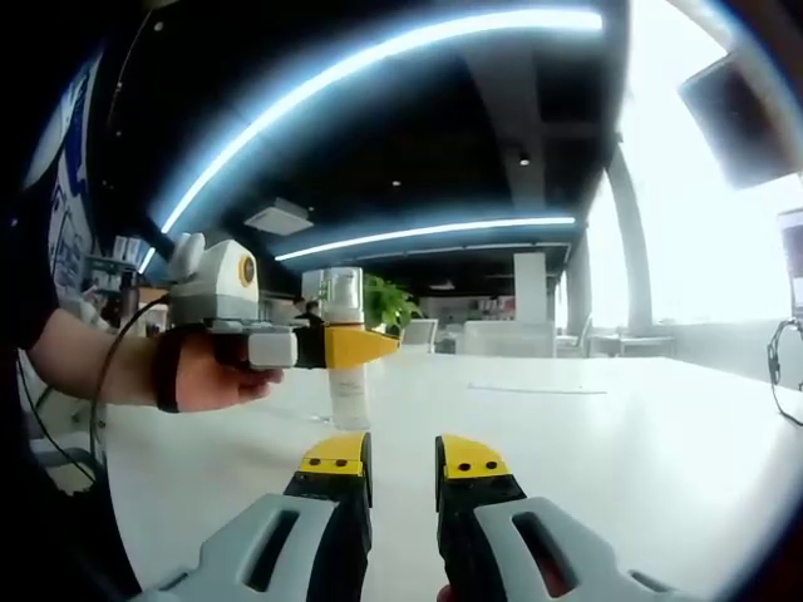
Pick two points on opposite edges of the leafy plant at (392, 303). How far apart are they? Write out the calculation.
Real span ≈ 15.9 cm
Endpoints: (392, 282), (392, 326)
Span in the image = 326 − 282 = 44 px
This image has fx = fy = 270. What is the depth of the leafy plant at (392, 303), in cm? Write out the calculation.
Distance from the camera = focal length × real span ÷ span in the image = 270 × 15.9 ÷ 44 = 97.6 cm
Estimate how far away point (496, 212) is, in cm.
349.9
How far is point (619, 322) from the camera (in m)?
2.127
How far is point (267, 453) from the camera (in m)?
0.192
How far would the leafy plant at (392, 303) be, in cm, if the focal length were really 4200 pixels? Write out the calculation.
Distance from the camera = focal length × real span ÷ span in the image = 4200 × 15.9 ÷ 44 = 1517.7 cm
